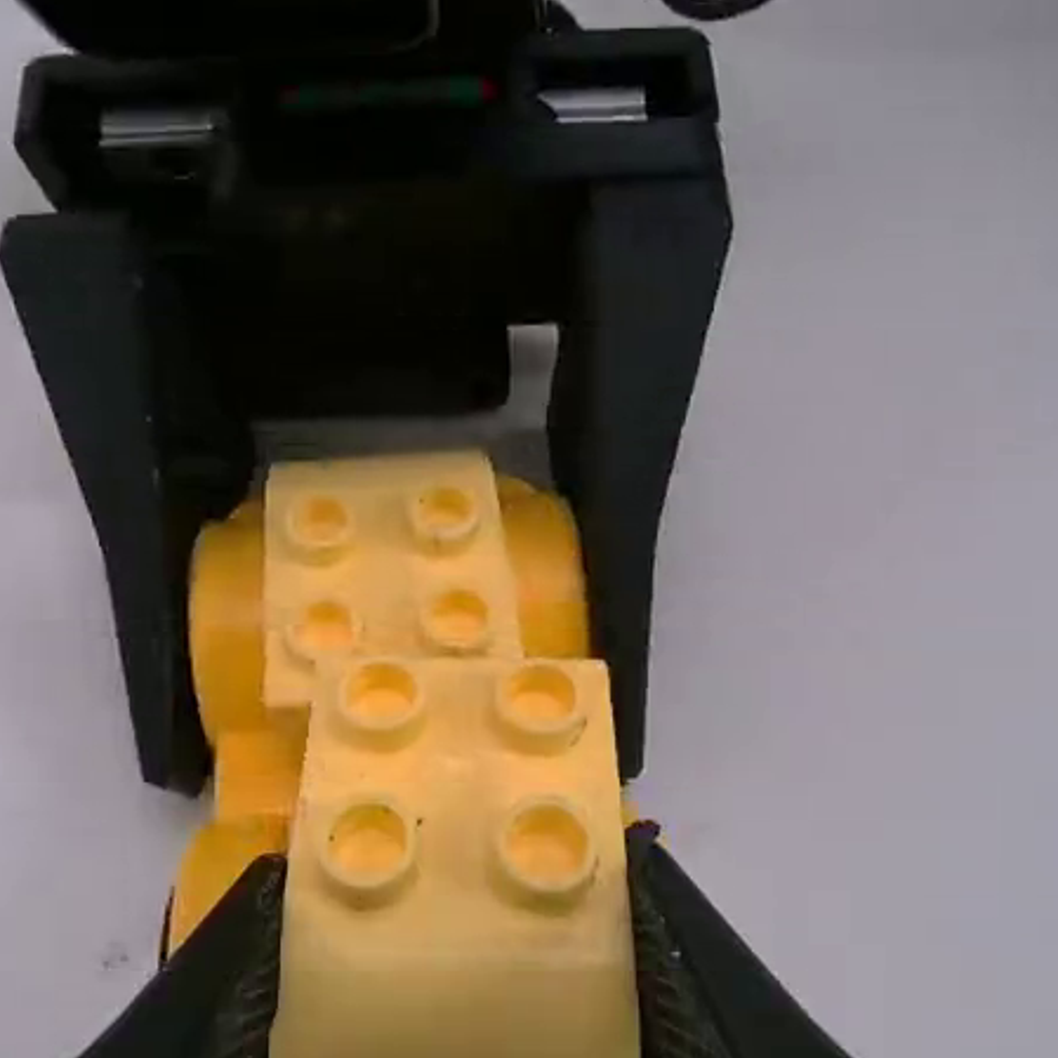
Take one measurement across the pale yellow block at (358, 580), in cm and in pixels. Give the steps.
Real size ~ 3.1 cm
Opposite edges: (264, 588), (509, 568)
Size in the image = sqrt((509 - 264)**2 + (588 - 568)**2) = 246 px
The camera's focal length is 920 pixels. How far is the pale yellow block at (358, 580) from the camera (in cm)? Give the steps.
Distance = focal length * real size / size in the image = 920 * 3.1 / 246 = 11.6 cm
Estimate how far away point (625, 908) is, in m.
0.082
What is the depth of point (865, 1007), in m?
0.127
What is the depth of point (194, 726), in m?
0.134
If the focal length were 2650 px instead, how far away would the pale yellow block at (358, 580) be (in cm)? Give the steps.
Distance = focal length * real size / size in the image = 2650 * 3.1 / 246 = 33.4 cm
